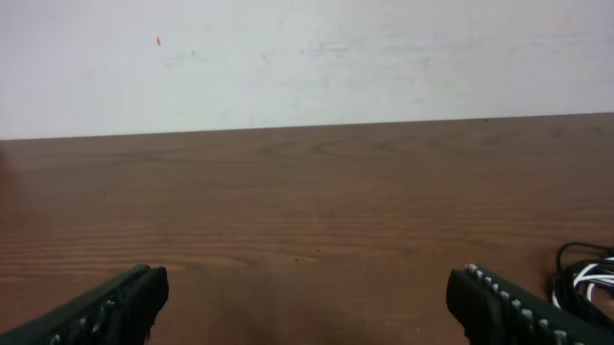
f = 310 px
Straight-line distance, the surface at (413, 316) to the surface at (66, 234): 381 millimeters.
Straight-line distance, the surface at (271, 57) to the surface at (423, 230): 376 millimeters.
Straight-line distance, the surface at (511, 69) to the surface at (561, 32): 102 millimeters.
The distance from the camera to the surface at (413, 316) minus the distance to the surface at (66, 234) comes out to -93 millimeters.
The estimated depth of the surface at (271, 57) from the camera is 535 millimeters.
